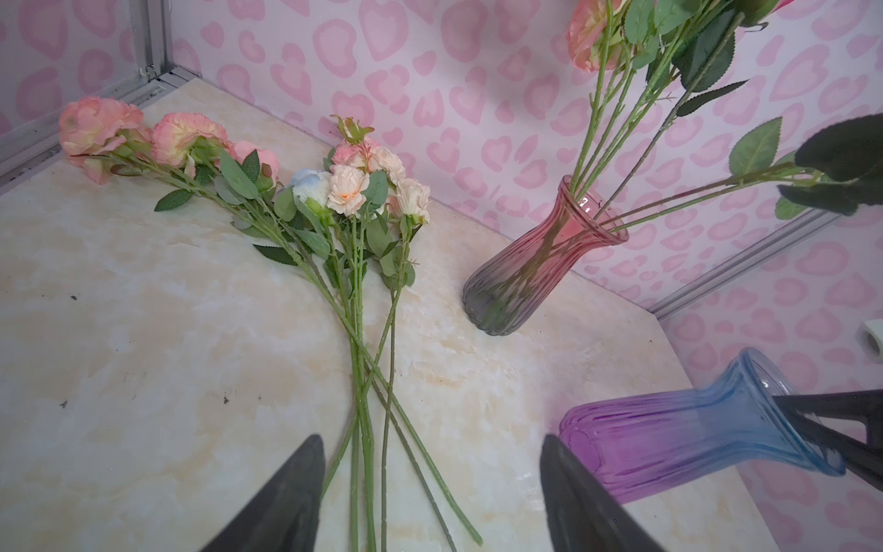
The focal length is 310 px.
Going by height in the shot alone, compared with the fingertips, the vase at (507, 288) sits higher.
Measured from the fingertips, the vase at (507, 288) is 13.5 in away.
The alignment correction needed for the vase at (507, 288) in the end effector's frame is 4.3 in right and 4.5 in down.
